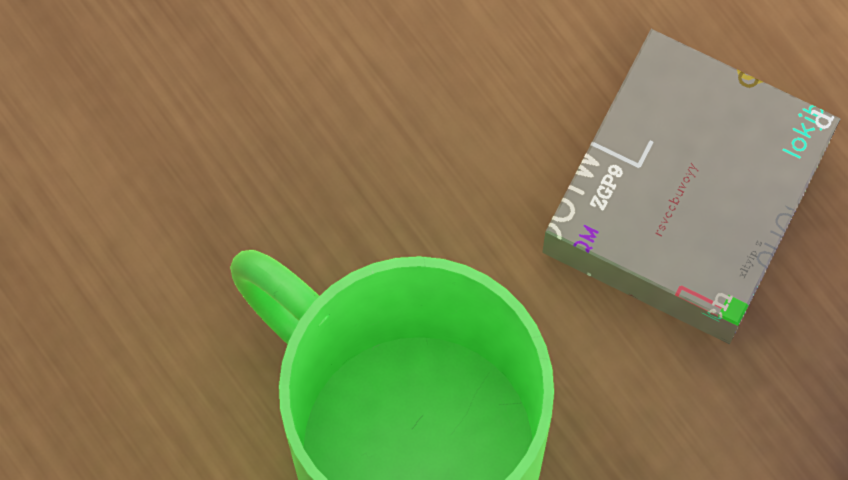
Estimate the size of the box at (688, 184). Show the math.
Real size ~ 8.4 cm
Edge pixels: (633, 296), (743, 73)
Size in pixels = sqrt((743 - 633)**2 + (296 - 73)**2) = 249 px
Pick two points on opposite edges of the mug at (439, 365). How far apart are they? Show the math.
Real size ~ 8.0 cm
Edge pixels: (282, 365), (550, 365)
Size in pixels = 550 - 282 = 268 px
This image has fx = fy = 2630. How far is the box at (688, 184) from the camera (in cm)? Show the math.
Distance = focal length * real size / size in pixels = 2630 * 8.4 / 249 = 88.7 cm
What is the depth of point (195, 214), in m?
0.90
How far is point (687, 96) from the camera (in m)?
0.88
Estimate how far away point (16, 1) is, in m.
0.92
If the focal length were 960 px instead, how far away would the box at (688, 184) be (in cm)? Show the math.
Distance = focal length * real size / size in pixels = 960 * 8.4 / 249 = 32.4 cm
